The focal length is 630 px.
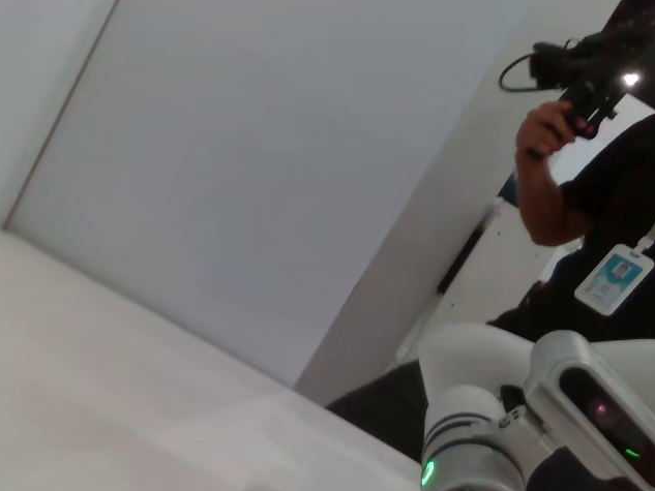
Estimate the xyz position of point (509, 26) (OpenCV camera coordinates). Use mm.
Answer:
(185, -224, 651)

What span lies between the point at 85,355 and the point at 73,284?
14.9 cm

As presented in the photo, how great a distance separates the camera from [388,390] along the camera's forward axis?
0.897m

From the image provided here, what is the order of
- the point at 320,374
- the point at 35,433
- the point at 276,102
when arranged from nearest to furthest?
1. the point at 35,433
2. the point at 276,102
3. the point at 320,374

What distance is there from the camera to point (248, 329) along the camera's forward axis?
746mm

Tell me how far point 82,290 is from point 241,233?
0.616ft

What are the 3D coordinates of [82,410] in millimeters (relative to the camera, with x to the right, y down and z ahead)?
(-194, 131, 500)

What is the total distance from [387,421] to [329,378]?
101 millimetres

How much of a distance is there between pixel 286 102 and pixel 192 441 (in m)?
0.357

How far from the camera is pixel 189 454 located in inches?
20.74

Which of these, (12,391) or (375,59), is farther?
(375,59)

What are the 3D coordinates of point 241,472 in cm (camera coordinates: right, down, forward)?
(-7.4, 19.6, 54.3)

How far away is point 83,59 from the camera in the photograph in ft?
2.241

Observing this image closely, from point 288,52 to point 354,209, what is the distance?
0.597 ft

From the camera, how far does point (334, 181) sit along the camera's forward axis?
0.697m

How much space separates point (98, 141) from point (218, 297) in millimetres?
220

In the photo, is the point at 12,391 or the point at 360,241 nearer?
the point at 12,391

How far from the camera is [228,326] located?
2.448ft

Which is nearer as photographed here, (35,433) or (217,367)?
(35,433)

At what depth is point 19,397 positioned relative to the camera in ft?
1.553

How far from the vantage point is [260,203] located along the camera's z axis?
70.6 centimetres

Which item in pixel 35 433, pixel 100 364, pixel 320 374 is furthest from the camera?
pixel 320 374

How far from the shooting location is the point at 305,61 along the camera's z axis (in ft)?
2.188
